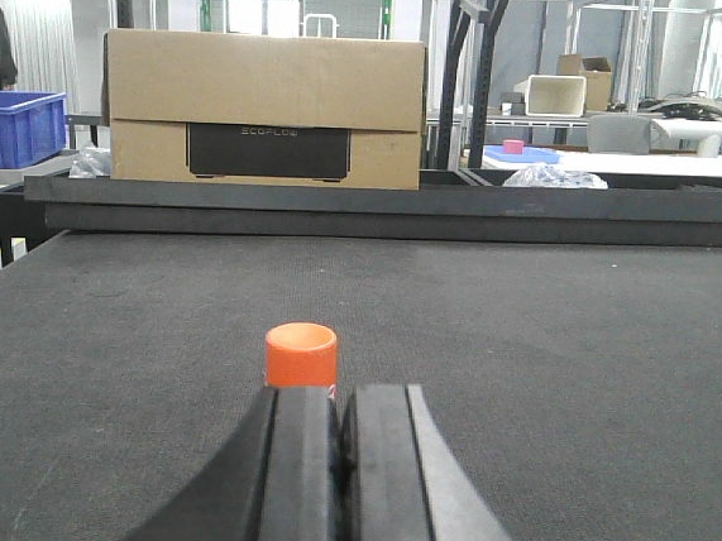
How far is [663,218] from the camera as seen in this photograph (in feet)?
3.089

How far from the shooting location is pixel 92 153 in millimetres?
1128

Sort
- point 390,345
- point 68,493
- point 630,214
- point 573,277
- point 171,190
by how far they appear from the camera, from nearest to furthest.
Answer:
point 68,493
point 390,345
point 573,277
point 171,190
point 630,214

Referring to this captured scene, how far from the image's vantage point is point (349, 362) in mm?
530

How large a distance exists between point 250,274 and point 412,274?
196 millimetres

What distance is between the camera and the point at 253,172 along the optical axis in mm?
895

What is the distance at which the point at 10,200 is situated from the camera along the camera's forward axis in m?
1.174

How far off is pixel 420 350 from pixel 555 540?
237 millimetres

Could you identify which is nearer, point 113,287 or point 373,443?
point 373,443

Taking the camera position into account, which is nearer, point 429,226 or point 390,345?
point 390,345

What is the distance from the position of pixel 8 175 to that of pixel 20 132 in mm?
104

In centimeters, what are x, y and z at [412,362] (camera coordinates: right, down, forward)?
(4.4, 7.8, 53.6)

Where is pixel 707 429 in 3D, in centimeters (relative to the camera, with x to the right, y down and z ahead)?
(24.2, 11.1, 45.8)

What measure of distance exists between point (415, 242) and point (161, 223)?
14.48 inches

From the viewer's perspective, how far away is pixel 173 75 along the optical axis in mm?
853

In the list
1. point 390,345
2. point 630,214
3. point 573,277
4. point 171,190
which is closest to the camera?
point 390,345

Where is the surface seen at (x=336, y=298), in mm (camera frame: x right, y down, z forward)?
(-26, 31, 676)

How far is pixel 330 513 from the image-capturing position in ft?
0.252

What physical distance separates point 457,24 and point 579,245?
97.9 centimetres

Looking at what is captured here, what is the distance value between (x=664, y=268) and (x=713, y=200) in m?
0.191

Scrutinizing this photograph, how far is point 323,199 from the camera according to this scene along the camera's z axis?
0.890 metres

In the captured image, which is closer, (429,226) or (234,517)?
(234,517)

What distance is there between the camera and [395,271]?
0.781 metres
